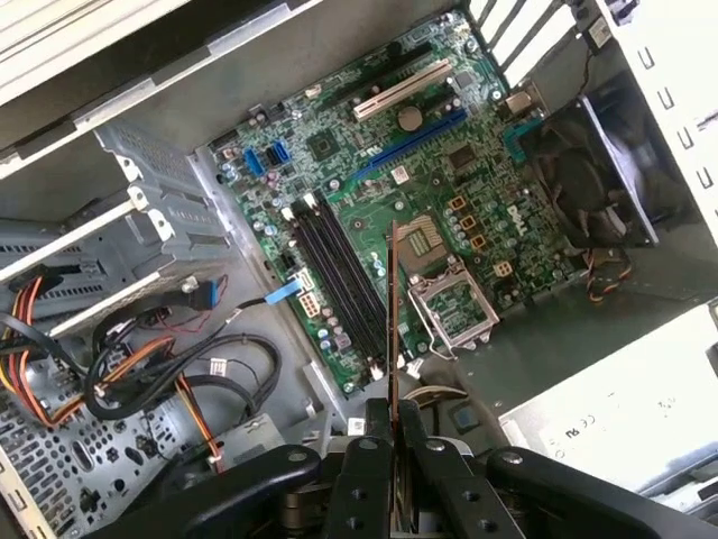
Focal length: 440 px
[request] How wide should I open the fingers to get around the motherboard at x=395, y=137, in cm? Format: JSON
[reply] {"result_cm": 22.1}
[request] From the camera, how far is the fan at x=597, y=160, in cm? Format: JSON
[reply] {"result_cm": 24.8}
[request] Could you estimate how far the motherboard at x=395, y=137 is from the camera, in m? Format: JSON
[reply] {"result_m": 0.370}
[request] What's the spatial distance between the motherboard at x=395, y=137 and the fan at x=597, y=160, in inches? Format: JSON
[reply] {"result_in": 6.6}
